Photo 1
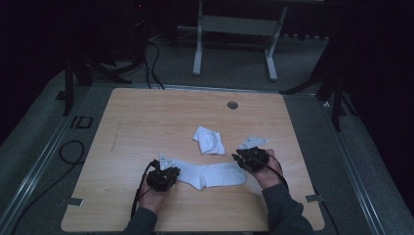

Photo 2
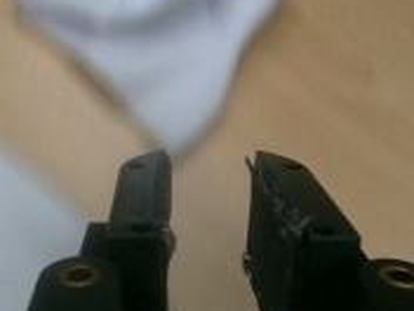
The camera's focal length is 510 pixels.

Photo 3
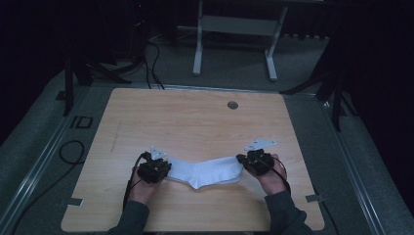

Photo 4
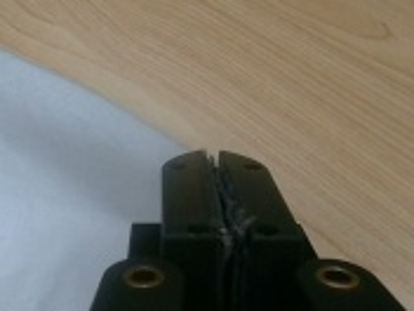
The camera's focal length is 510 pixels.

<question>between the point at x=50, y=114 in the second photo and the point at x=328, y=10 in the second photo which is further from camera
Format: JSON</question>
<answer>{"estimate": "point at x=328, y=10 in the second photo"}</answer>
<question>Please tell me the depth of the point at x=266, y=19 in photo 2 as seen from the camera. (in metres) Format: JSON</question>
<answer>{"estimate_m": 0.222}</answer>
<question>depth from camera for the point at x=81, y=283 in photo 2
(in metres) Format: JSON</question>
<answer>{"estimate_m": 0.068}</answer>
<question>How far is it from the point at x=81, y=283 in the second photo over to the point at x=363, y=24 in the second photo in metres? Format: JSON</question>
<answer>{"estimate_m": 0.201}</answer>
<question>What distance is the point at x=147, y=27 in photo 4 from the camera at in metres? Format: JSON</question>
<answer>{"estimate_m": 0.216}</answer>
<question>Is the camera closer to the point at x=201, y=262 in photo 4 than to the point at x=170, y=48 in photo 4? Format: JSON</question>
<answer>{"estimate": true}</answer>
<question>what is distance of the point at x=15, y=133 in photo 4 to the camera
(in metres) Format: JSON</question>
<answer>{"estimate_m": 0.178}</answer>
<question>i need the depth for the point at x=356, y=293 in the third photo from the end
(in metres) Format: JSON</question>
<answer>{"estimate_m": 0.074}</answer>
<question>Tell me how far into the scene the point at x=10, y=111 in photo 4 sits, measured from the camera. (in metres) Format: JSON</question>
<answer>{"estimate_m": 0.180}</answer>
